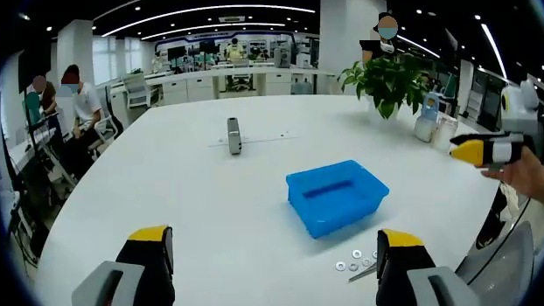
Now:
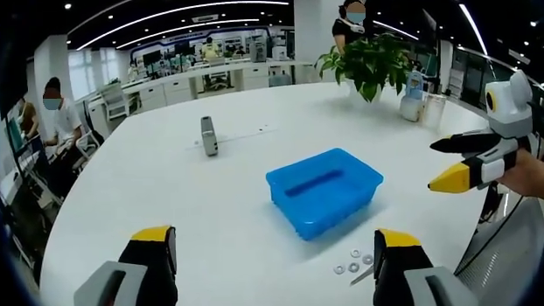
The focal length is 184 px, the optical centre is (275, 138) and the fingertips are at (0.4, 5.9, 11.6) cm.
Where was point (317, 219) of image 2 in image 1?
[327, 219]
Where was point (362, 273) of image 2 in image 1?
[360, 272]
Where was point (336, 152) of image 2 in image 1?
[350, 164]
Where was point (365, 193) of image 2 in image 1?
[371, 203]
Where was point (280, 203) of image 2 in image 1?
[295, 203]
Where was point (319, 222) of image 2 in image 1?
[329, 222]
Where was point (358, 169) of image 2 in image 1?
[367, 181]
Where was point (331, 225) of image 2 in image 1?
[339, 227]
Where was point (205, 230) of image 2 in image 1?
[222, 224]
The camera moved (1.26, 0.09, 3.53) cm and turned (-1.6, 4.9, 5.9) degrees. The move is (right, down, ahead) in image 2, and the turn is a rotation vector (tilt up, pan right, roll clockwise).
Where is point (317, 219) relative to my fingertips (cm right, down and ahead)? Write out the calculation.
Same point in image 1: (327, 219)
Lens distortion: too large to triangulate
Depth by eye ≈ 21.5 cm
Right of the camera ≈ 5.3 cm
Down from the camera ≈ 10.3 cm
Offset = (right, down, depth) - fingertips = (5.3, 10.3, 21.5) - (0.4, 5.9, 11.6) = (4.9, 4.4, 9.9) cm
Would closing now pinch that exact spot? no
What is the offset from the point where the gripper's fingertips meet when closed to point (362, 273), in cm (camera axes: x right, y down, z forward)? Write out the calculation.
Same point in image 1: (360, 272)
Lens distortion: large, but it mostly cancels out here
Without the rotation = (360, 272) rotated by (1.6, -4.9, -5.9) degrees = (352, 251)
Disparity in y = 251 - 273 = -22 px
Pixels from centre = 251 - 138 = 113 px
Depth = (focal length * move down - pixels from centre * move ahead) / disparity = (184 * 0.09 - 113 * 3.53) / (-22) = (16.56 - 398.89) / (-22) = -382.33 / (-22) = 17.4 cm
Right of the camera ≈ 11.6 cm
Down from the camera ≈ 17.9 cm
Offset = (right, down, depth) - fingertips = (11.6, 17.9, 17.4) - (0.4, 5.9, 11.6) = (11.2, 12.0, 5.8) cm
Would closing now pinch that exact spot? no
